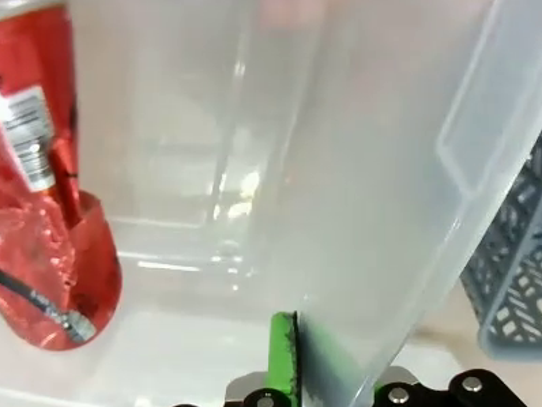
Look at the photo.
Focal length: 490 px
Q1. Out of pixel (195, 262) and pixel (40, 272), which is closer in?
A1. pixel (40, 272)

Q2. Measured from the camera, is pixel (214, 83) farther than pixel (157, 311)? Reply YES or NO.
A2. NO

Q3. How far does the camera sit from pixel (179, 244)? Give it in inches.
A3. 10.4 in

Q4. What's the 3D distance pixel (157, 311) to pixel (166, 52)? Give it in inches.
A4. 5.7 in

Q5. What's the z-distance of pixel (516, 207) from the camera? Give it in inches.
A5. 8.7 in

